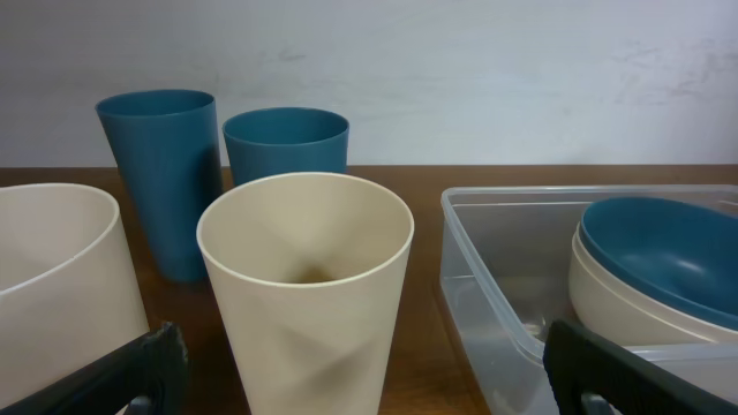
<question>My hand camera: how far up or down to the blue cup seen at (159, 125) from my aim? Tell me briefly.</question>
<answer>About 0.6 cm up.</answer>
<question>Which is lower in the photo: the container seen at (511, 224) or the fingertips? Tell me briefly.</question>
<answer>The fingertips are lower in the photo.</answer>
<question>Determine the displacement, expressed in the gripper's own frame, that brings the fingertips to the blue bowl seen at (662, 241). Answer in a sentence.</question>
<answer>The gripper should go 28.4 cm right, 11.5 cm down and 23.9 cm forward.</answer>
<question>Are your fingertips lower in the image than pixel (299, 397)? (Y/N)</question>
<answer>N.</answer>
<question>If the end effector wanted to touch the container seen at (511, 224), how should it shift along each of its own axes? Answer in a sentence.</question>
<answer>Using the gripper's own axes, the move from the fingertips to the container seen at (511, 224) is 13.5 cm right, 9.9 cm down and 24.5 cm forward.</answer>
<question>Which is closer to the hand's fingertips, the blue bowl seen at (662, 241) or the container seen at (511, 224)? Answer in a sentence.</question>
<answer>The container — that one's closer.</answer>
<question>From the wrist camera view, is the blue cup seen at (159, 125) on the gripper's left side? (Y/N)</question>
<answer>Y.</answer>
